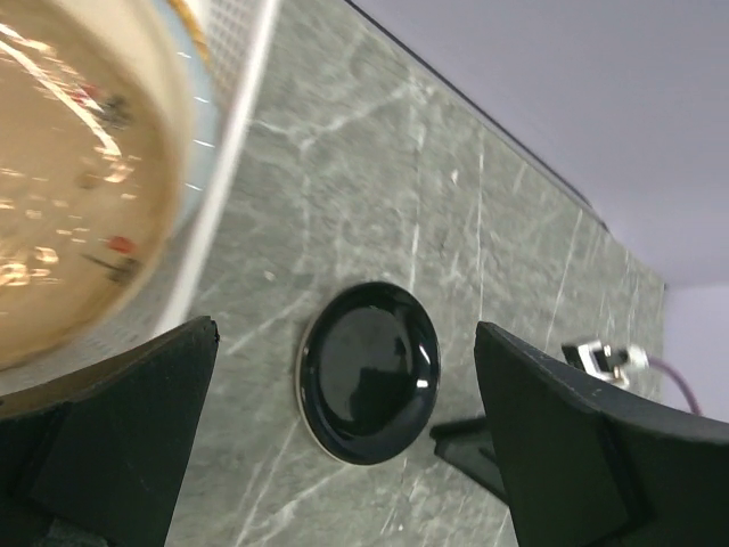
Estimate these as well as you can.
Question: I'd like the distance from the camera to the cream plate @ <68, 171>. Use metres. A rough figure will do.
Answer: 0.18 m.

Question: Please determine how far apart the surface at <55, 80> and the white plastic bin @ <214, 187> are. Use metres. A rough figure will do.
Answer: Close to 0.08 m.

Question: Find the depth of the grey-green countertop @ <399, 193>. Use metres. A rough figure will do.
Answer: The depth is 0.44 m.

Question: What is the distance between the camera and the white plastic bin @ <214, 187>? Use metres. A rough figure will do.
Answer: Around 0.24 m.

